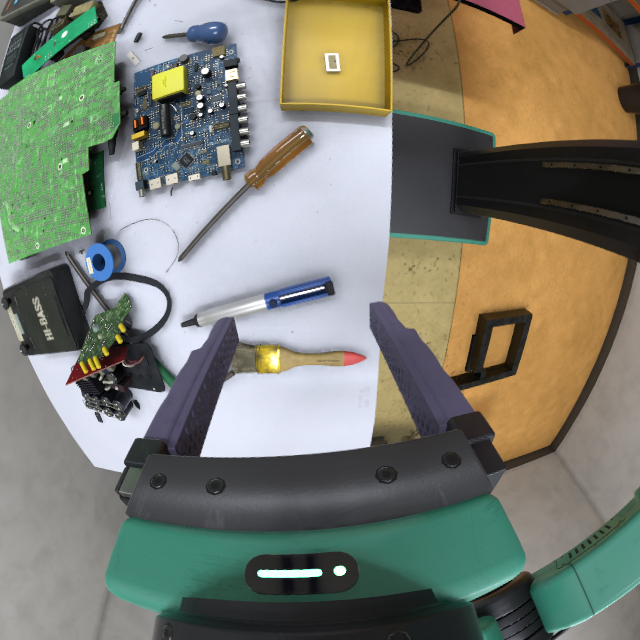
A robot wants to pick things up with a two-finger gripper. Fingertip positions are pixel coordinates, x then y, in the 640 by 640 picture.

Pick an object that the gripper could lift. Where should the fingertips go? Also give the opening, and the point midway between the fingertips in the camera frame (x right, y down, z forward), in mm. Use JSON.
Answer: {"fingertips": [[198, 57], [214, 19]], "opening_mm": 56, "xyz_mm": [-123, -306, 177]}

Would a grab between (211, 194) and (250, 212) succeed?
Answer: Yes

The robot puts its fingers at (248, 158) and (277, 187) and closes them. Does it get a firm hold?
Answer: Yes

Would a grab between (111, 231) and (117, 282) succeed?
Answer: Yes

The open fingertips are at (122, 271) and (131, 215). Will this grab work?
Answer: No

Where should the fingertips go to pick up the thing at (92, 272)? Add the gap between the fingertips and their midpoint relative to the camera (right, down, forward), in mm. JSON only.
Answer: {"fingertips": [[101, 232], [118, 282]], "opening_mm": 66, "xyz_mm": [-258, -76, 273]}

